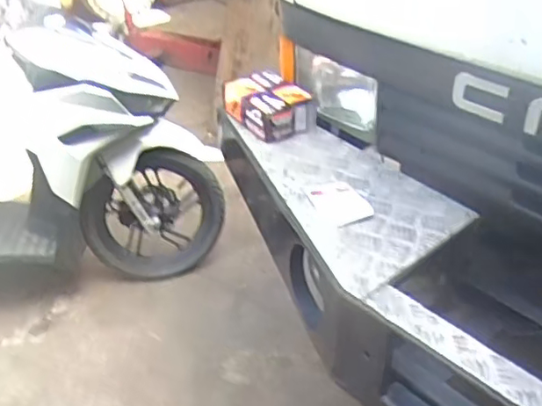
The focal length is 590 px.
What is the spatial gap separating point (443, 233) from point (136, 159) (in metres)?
1.015

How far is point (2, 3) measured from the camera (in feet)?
4.724

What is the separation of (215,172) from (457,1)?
1.339 m

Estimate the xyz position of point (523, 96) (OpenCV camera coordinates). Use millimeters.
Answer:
(394, -166, 919)

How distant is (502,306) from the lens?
1.081 meters

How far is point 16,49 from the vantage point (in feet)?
4.781

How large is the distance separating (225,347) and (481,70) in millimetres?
1051

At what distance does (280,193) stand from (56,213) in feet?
2.809

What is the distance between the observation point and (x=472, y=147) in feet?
3.377

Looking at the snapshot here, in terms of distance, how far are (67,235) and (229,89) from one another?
0.781m

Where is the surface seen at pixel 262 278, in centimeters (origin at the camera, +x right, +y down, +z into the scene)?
(-2.8, 23.8, 188.7)

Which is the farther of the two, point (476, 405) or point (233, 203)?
point (233, 203)

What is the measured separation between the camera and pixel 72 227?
1.729 meters

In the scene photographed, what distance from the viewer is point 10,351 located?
1.684 metres

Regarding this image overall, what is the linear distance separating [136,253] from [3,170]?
1.570 feet

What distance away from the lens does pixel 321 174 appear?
113.7cm

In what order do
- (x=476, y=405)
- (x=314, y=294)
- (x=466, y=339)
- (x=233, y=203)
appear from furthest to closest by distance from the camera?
(x=233, y=203) > (x=314, y=294) > (x=476, y=405) > (x=466, y=339)

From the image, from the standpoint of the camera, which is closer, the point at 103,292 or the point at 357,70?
the point at 357,70

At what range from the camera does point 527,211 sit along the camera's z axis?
1.019 meters

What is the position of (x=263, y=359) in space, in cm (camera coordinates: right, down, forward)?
(-2.2, 42.8, 162.7)

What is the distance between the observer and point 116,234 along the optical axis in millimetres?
1813

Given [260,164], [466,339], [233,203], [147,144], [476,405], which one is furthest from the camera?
[233,203]

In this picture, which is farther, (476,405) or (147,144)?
(147,144)
